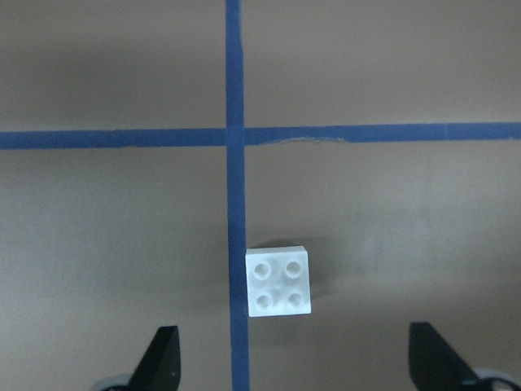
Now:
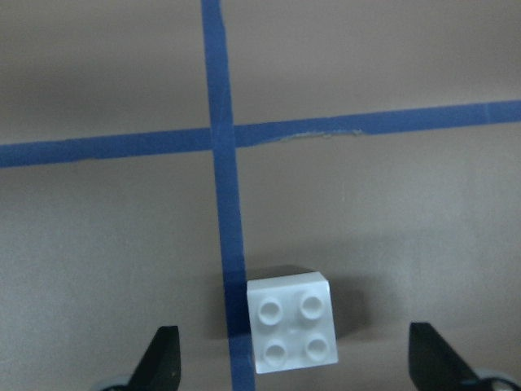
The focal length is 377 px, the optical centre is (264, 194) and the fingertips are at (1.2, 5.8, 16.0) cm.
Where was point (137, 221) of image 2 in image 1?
[165, 197]
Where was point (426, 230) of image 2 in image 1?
[389, 220]
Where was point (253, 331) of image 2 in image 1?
[248, 285]
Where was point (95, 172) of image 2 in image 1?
[135, 157]
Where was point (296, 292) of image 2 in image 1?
[282, 258]
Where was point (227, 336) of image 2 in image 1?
[229, 287]
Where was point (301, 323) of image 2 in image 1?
[284, 280]
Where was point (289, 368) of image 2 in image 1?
[273, 314]
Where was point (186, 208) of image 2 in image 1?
[203, 190]
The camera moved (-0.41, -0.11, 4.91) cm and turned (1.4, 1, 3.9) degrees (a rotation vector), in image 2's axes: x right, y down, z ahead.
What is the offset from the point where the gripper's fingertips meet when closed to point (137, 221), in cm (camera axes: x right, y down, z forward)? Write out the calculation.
In image 1: (165, 197)
Lens distortion: small
Corrected for the turn = (165, 197) rotated by (-1.4, -1, -3.9) degrees = (159, 213)
Disparity in x = 159 - 137 = 22 px
Pixels from centre = 159 - 264 = -105 px
Depth = (focal length · move right - pixels from centre · move ahead) / disparity = (377 · (-0.41) - (-105) · 4.91) / 22 = (-154.57 - (-515.55)) / 22 = 360.98 / 22 = 16.4 cm
Right of the camera = (x - centre x) · depth / focal length = (137 - 264) · 16.4 / 377 = -5.5 cm
Down from the camera = (y - centre y) · depth / focal length = (221 - 194) · 16.4 / 377 = 1.2 cm
From the fingertips = (right, down, depth) - fingertips = (-5.5, 1.2, 16.4) - (1.2, 5.8, 16.0) = (-6.7, -4.6, 0.4) cm
Between the fingers? no
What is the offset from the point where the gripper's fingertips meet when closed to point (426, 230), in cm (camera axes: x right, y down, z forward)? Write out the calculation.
In image 1: (389, 220)
Lens distortion: small
Corrected for the turn = (389, 220) rotated by (-1.4, -1, -3.9) degrees = (384, 221)
Disparity in x = 384 - 426 = -42 px
Pixels from centre = 384 - 264 = 120 px
Depth = (focal length · move right - pixels from centre · move ahead) / disparity = (377 · (-0.41) - 120 · 4.91) / (-42) = (-154.57 - 589.2) / (-42) = -743.77 / (-42) = 17.7 cm
Right of the camera = (x - centre x) · depth / focal length = (426 - 264) · 17.7 / 377 = 7.6 cm
Down from the camera = (y - centre y) · depth / focal length = (230 - 194) · 17.7 / 377 = 1.7 cm
From the fingertips = (right, down, depth) - fingertips = (7.6, 1.7, 17.7) - (1.2, 5.8, 16.0) = (6.4, -4.1, 1.7) cm
Between the fingers? no
